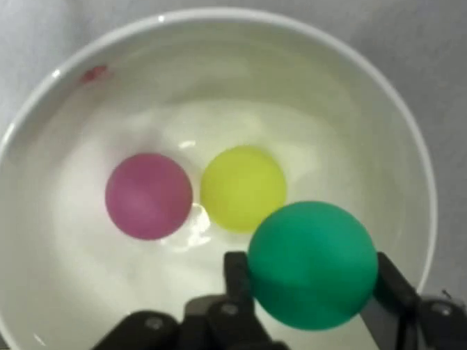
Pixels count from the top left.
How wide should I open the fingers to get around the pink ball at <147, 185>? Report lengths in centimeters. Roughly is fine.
4 centimeters

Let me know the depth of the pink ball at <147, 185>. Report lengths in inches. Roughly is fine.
9 inches

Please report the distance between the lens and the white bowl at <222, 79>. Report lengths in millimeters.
219 millimeters

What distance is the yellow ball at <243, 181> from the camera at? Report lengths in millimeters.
227 millimeters

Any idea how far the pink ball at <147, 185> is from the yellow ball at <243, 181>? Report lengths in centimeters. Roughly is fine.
4 centimeters

